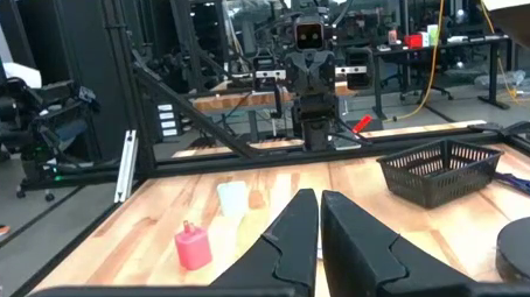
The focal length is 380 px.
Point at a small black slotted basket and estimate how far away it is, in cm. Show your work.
Location: (462, 169)
Endpoints: (389, 187), (501, 154)
Span in pixels = √((501 - 389)² + (187 - 154)²) = 117 px
Physical span ≈ 16.7 cm
Depth = focal length · physical span / span in pixels = 380 · 16.7 / 117 = 54.2 cm
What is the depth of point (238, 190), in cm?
57.7
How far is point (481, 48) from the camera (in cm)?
471.7
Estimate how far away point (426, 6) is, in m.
4.281
